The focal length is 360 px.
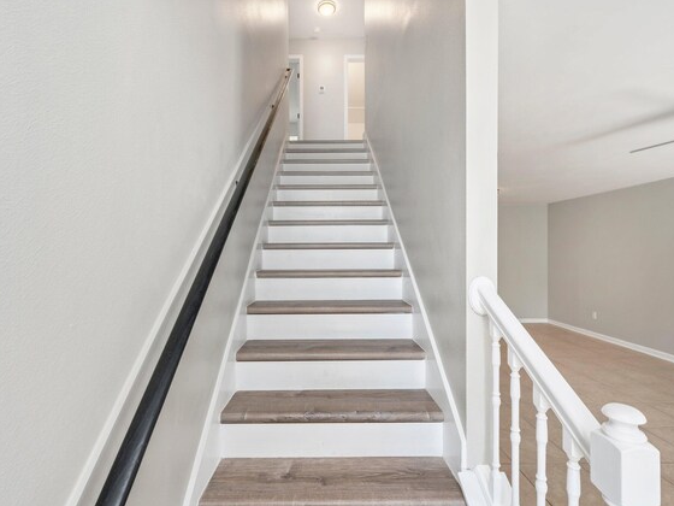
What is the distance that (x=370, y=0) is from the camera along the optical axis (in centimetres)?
381

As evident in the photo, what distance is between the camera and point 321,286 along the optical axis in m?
2.14

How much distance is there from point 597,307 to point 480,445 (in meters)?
6.12

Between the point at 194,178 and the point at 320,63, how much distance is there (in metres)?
6.18

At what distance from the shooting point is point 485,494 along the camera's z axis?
1184mm

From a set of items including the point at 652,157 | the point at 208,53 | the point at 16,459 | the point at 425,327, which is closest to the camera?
the point at 16,459

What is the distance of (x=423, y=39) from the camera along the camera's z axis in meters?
1.85

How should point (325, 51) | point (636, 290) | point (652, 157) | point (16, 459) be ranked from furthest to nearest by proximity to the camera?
1. point (325, 51)
2. point (636, 290)
3. point (652, 157)
4. point (16, 459)

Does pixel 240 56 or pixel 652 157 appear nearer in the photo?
pixel 240 56

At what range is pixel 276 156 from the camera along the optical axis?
337cm

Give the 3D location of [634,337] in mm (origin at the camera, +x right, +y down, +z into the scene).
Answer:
(4269, 1221, 5406)

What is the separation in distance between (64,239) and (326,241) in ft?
6.55

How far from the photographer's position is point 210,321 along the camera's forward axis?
1356mm

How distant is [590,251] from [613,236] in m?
0.55

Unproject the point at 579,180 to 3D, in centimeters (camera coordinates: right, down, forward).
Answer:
(328, -99, 508)

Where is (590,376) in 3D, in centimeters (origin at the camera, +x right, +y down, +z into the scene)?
(282, 138, 418)

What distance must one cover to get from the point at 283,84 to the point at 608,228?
5446 millimetres

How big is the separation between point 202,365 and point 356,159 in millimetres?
3007

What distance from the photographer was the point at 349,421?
1.42 metres

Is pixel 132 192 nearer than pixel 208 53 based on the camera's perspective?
Yes

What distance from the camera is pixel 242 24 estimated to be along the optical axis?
2.05 meters

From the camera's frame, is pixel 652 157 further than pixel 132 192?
Yes

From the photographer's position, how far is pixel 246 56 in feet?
7.06
